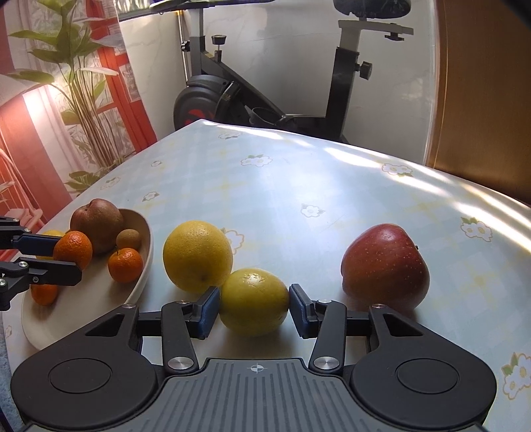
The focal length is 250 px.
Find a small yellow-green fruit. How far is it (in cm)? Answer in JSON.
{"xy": [254, 304], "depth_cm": 12.6}
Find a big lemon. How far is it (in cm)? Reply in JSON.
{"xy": [197, 256], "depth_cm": 17.0}
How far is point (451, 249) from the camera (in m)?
0.181
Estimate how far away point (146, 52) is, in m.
0.880
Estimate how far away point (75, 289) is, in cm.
21.9
